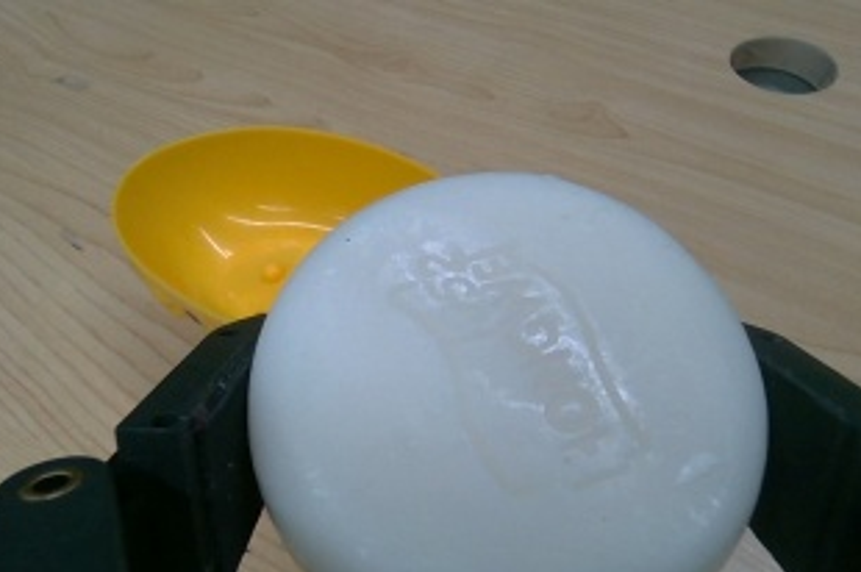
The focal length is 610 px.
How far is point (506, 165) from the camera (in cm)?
26.6
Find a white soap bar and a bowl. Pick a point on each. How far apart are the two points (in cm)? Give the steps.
White soap bar: pixel (509, 404), depth ≈ 6.1 cm
Bowl: pixel (231, 201), depth ≈ 20.8 cm
Offset in the image plane ≈ 9.4 cm
Depth offset = 20.8 - 6.1 = 14.7 cm
Straight-line distance = sqrt(offset in the image plane^2 + depth offset^2) = sqrt(9.4^2 + 14.7^2) = 17.4 cm
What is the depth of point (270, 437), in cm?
6.7
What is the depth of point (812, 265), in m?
0.226
